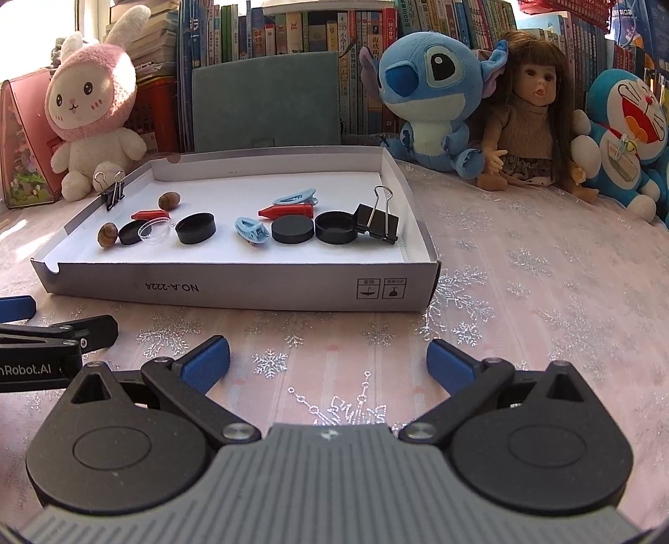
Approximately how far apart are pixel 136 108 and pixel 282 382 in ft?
1.728

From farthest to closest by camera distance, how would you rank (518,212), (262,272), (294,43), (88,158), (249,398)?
(294,43) → (88,158) → (518,212) → (262,272) → (249,398)

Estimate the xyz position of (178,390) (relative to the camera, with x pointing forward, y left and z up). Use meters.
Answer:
(0.069, 0.039, -0.032)

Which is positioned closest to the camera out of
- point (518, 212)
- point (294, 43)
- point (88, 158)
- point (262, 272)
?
point (262, 272)

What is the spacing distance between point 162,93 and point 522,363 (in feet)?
1.857

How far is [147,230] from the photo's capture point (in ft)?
0.810

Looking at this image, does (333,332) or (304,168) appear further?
(304,168)

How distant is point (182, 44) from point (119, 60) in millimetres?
123

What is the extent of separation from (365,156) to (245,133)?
7.01 inches

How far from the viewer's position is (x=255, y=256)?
22.0 cm

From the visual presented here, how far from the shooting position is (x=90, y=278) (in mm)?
165

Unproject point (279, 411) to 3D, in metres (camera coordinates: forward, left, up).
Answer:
(0.128, 0.023, -0.065)

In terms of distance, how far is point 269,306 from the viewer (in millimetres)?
173

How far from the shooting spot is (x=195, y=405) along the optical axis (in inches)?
2.51

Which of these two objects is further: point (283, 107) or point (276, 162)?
point (283, 107)

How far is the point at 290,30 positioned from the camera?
0.385 m

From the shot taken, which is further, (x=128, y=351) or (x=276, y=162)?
(x=276, y=162)

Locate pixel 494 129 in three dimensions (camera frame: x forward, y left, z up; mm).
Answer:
(346, -219, 182)

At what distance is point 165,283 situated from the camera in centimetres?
16.5

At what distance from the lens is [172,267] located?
15.8cm

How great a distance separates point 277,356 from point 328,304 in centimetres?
4.0

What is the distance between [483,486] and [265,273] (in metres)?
0.139

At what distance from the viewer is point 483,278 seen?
0.202 m
